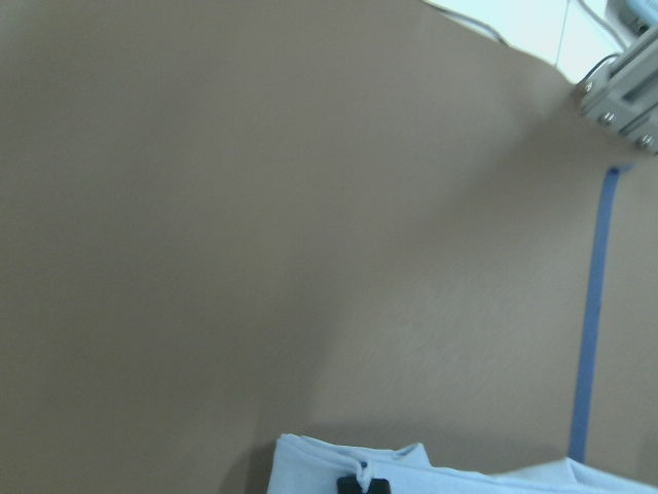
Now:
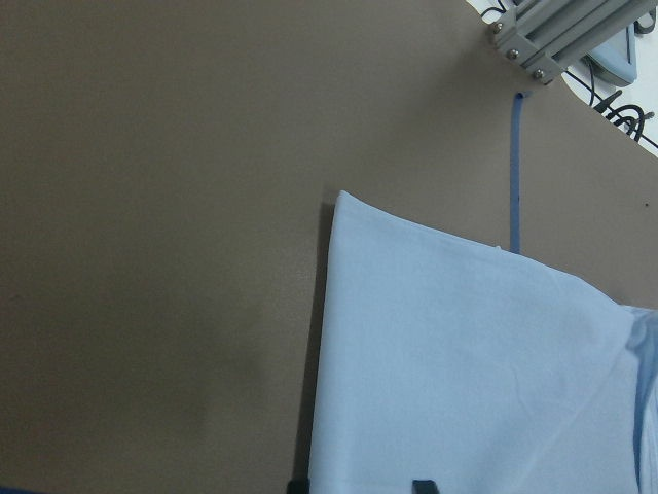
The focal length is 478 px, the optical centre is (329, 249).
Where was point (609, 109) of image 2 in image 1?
out of view
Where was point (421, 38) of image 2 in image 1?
[476, 109]
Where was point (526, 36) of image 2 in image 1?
[623, 97]
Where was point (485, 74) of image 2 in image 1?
[565, 146]
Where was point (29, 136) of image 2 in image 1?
out of view
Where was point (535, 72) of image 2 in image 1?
[640, 139]
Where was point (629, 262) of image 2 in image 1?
out of view
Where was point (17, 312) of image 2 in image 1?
out of view
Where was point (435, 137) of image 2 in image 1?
[480, 230]
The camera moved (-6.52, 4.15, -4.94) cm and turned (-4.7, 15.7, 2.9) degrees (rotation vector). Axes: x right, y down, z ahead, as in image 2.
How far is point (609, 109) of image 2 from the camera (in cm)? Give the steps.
Same point in image 1: out of view, so can't triangulate
Depth ≈ 65.9 cm
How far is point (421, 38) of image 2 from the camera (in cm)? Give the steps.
Same point in image 1: (476, 109)
Lens distortion: small
Without the rotation = (476, 109) rotated by (4.7, -15.7, -2.9) degrees = (335, 68)
Disparity in x = 335 − 421 = -86 px
Pixels from centre = 335 − 329 = 6 px
Depth = (focal length × move right − pixels from centre × move ahead) ÷ disparity = (478 × (-6.52) − 6 × (-4.94)) ÷ (-86) = (-3116.56 − (-29.64)) ÷ (-86) = -3086.92 ÷ (-86) = 35.9 cm
